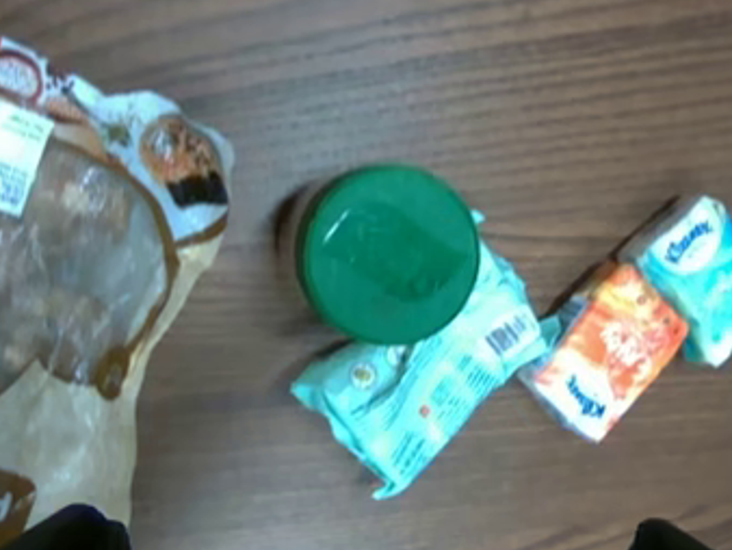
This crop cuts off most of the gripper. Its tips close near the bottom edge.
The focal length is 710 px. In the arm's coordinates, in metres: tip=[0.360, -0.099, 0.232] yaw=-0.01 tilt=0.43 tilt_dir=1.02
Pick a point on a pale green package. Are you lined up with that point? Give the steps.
Pale green package: pixel (397, 395)
Going straight down, the gripper lands at: (248, 323)
Error right in the picture: about 0.061 m
Error up in the picture: about -0.027 m
Picture right, in the arm's axes = (cos(yaw), sin(yaw)) = (cos(-0.01), sin(-0.01)) = (1.000, -0.010)
Picture up, in the arm's axes = (-sin(yaw), cos(yaw)) = (0.010, 1.000)
Move = error right * picture right + error up * picture up = 0.061 * (1.000, -0.010) + (-0.027) * (0.010, 1.000) = (0.061, -0.028) m
Target = tip + move = (0.360, -0.099) + (0.061, -0.028) = (0.421, -0.127) m
Distance to move = sqrt(0.061^2 + (-0.028)^2) = 0.067 m
Lined up (within 0.02 m)? 0.067 >= 0.02, so no
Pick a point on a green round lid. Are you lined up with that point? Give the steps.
Green round lid: pixel (388, 232)
Going straight down, the gripper lands at: (248, 323)
Error right in the picture: about 0.044 m
Error up in the picture: about 0.042 m
Picture right, in the arm's axes = (cos(yaw), sin(yaw)) = (cos(-0.01), sin(-0.01)) = (1.000, -0.010)
Picture up, in the arm's axes = (-sin(yaw), cos(yaw)) = (0.010, 1.000)
Move = error right * picture right + error up * picture up = 0.044 * (1.000, -0.010) + 0.042 * (0.010, 1.000) = (0.044, 0.042) m
Target = tip + move = (0.360, -0.099) + (0.044, 0.042) = (0.404, -0.057) m
Distance to move = sqrt(0.044^2 + 0.042^2) = 0.061 m
Lined up (within 0.02 m)? 0.061 >= 0.02, so no
